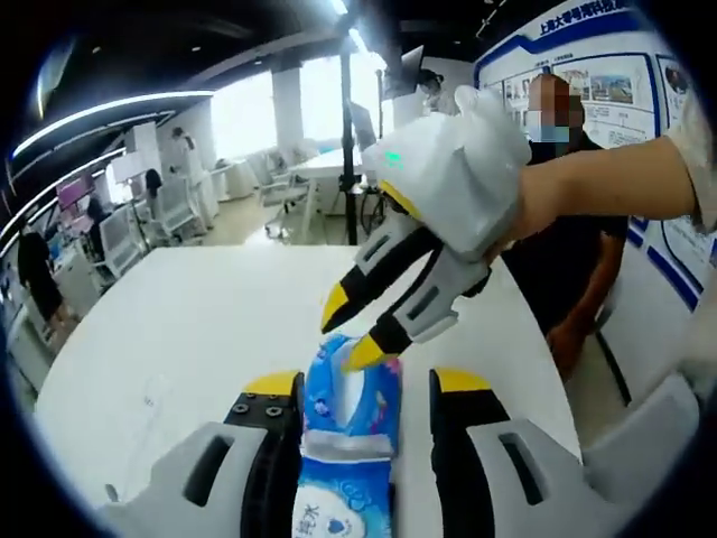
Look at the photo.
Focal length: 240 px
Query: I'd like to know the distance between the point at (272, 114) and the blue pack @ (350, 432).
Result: 501.1 cm
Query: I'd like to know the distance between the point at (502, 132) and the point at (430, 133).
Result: 3.2 cm
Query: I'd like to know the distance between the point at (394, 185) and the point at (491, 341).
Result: 30.2 cm
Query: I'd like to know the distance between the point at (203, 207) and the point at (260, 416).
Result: 357.0 cm
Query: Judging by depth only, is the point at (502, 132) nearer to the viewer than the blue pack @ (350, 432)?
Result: Yep
